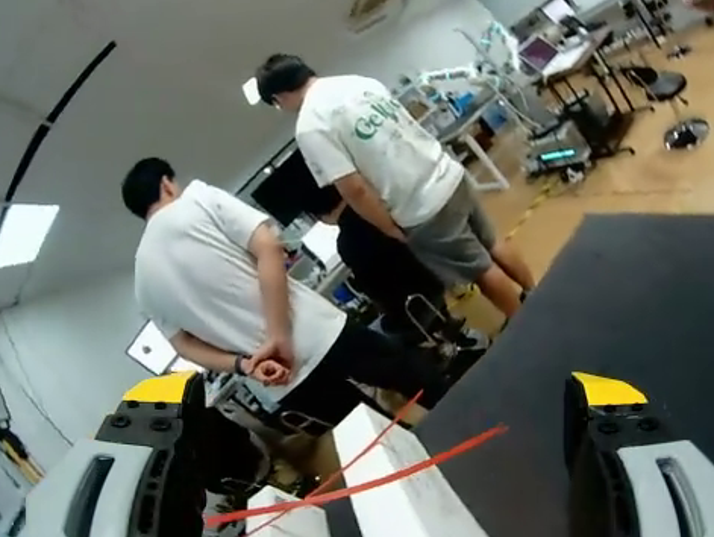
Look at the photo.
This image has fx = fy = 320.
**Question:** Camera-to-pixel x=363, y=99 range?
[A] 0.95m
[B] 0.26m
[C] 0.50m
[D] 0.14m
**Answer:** A

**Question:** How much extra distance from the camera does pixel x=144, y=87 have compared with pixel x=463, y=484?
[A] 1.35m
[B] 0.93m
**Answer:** A

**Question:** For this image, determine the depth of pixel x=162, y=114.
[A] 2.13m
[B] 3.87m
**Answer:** A

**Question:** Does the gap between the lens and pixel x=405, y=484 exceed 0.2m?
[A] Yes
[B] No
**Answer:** A

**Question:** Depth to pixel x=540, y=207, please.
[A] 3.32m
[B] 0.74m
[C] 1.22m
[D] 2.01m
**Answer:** D

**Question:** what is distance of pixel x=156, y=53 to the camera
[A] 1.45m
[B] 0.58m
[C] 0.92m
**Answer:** A

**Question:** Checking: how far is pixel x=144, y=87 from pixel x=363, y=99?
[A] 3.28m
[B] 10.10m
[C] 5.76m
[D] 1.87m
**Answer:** D

